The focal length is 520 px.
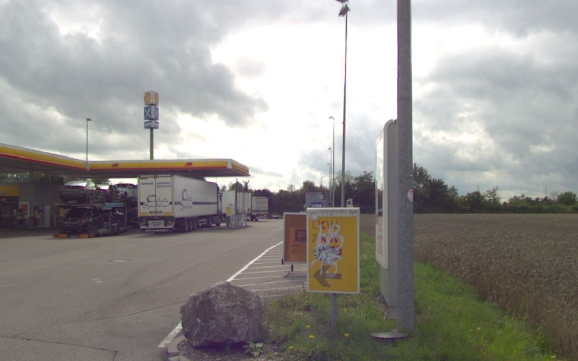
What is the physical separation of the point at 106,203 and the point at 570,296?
1353 inches

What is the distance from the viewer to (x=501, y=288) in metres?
8.61

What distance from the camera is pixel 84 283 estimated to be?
10.7 metres

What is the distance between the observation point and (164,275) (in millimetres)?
12320

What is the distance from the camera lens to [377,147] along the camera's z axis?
8220 millimetres

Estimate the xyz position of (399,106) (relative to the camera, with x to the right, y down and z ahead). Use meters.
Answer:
(1.22, -0.80, 5.84)

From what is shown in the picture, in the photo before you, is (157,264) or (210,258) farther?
(210,258)

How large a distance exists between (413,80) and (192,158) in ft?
125

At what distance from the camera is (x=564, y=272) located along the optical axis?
9.00 m

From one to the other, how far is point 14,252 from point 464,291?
712 inches

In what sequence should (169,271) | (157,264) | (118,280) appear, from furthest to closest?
(157,264) → (169,271) → (118,280)

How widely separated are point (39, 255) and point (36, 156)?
64.4ft

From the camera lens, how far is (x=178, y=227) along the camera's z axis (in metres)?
37.1

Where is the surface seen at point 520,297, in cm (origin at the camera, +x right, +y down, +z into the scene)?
(345, 171, 784)

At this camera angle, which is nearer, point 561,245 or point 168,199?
point 561,245

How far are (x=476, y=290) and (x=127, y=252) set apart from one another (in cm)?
1402

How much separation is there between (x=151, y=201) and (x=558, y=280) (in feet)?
98.2

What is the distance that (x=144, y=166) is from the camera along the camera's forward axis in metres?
43.2

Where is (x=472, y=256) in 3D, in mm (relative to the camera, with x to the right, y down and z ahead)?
(3816, 1562, 10952)

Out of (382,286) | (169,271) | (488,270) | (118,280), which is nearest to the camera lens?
(382,286)

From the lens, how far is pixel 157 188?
34506mm

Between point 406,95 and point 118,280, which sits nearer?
point 406,95

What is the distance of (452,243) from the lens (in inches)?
543
